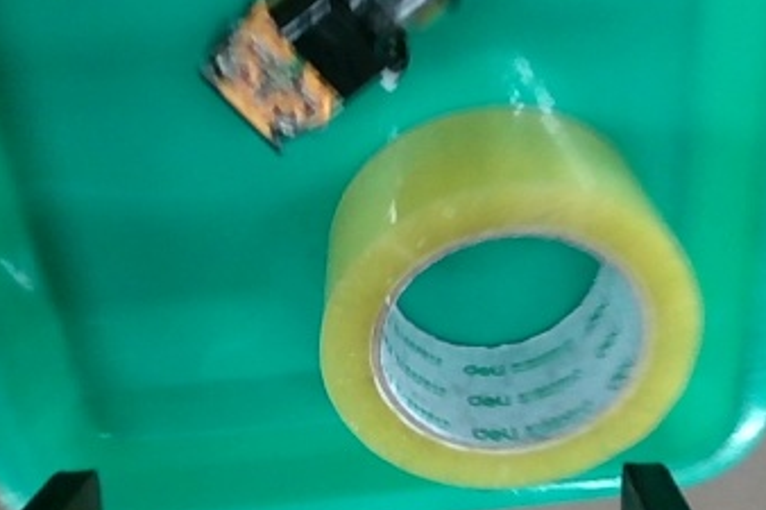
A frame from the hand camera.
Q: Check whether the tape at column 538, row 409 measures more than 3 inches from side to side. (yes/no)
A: yes
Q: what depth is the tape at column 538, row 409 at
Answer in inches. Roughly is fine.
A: 11 inches
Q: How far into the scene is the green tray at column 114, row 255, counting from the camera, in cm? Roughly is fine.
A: 28 centimeters
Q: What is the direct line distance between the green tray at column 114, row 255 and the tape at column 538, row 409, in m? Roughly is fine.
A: 0.15 meters
